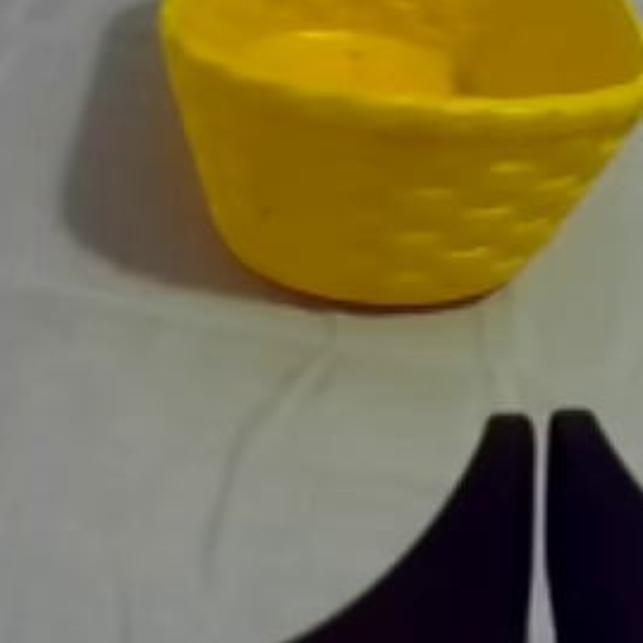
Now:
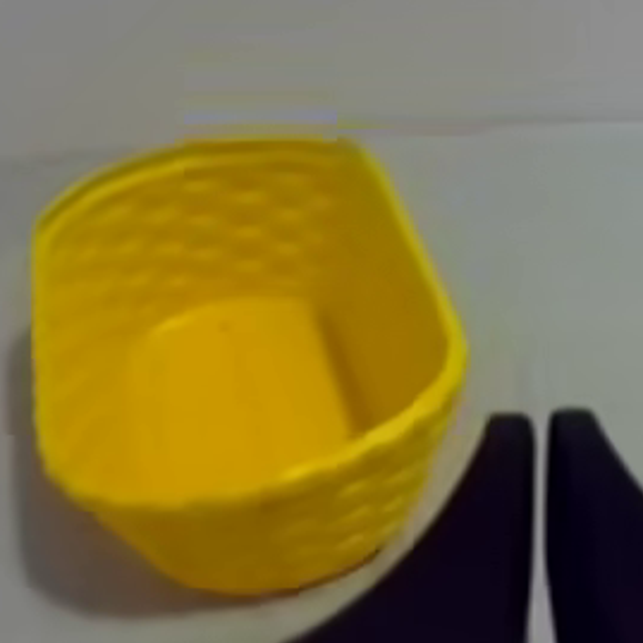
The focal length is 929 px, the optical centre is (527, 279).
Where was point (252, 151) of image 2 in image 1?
out of view
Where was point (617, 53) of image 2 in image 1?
out of view
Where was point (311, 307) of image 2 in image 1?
[455, 63]
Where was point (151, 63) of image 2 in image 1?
out of view
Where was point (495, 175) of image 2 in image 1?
out of view
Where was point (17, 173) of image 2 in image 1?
out of view
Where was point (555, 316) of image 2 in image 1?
out of view
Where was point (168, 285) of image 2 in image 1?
out of view
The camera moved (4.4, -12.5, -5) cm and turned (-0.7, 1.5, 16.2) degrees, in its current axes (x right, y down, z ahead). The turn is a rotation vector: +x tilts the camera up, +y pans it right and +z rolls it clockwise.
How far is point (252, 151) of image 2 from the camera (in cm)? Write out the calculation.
Same point in image 1: out of view, so can't triangulate
Depth by eye ≈ 49.8 cm
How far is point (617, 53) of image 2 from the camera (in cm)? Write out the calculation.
Same point in image 1: out of view, so can't triangulate
Depth by eye ≈ 71.2 cm
